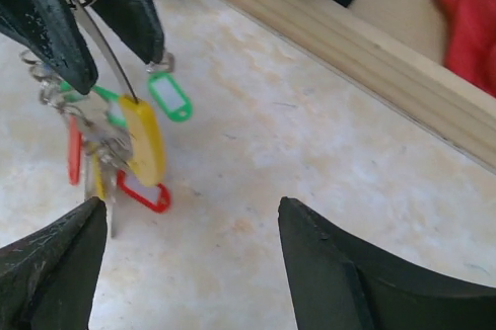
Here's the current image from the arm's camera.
Operator: The yellow tag at <146, 164> sits toward which compass direction, east or west, if this photo was taken with the camera level and looking south?
A) east
B) west
Robot: A
Operator: Leaving out the nearer of the yellow tag at <146, 164> and the green tag at <163, 88> to the camera, is the green tag at <163, 88> the one left?
A) no
B) yes
Robot: B
Operator: Which way should I slide the picture under the crop box to centre the green tag at <163, 88>, left or right?
A) left
B) right
Robot: B
Operator: With x growing to the right, is centre_x minus the red tag at <155, 197>'s x greater than zero?
A) no
B) yes
Robot: B
